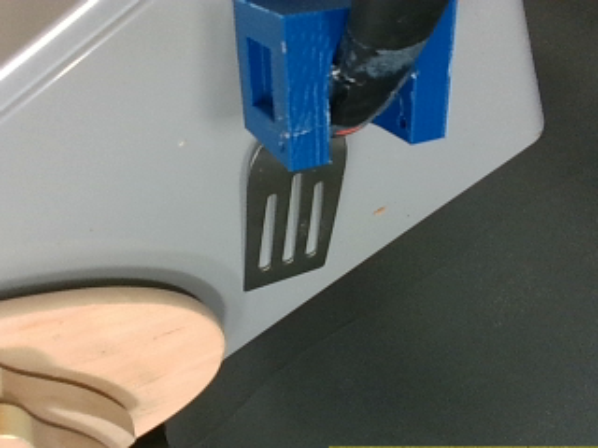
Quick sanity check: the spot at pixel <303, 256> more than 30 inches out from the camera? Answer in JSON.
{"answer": false}
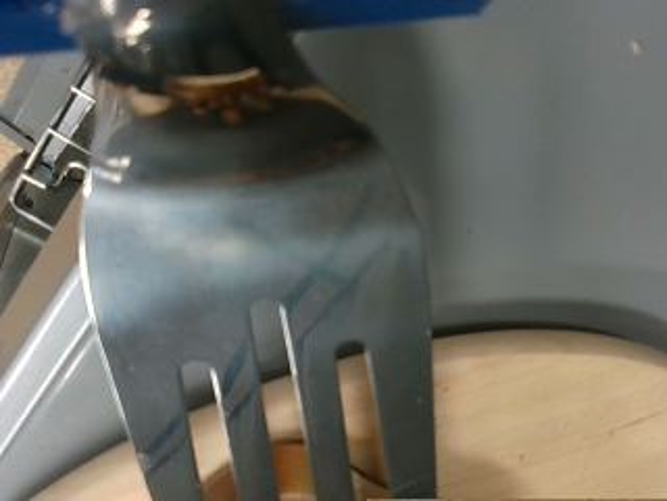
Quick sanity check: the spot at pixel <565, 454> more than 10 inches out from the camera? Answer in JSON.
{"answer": false}
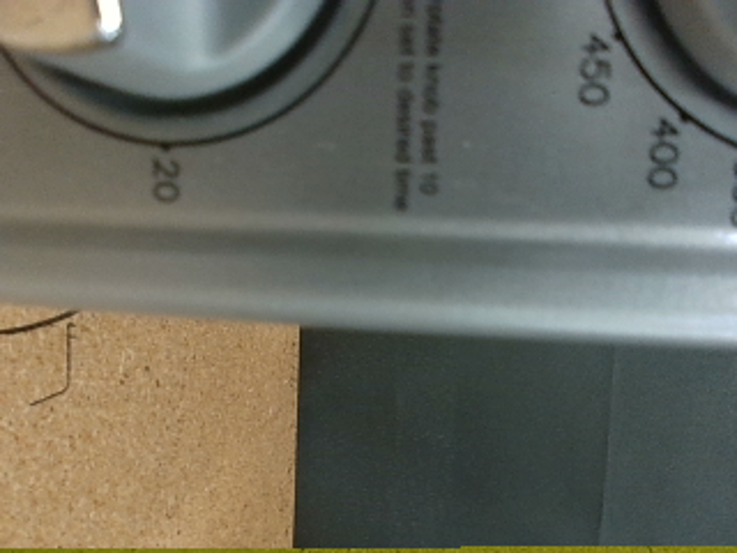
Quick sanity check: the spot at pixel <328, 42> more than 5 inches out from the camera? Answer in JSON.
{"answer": false}
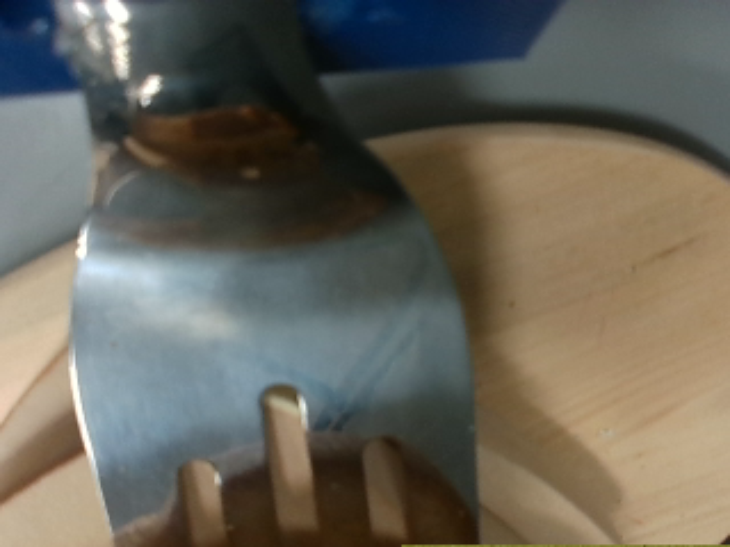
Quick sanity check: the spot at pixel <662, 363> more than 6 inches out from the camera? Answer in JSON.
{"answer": false}
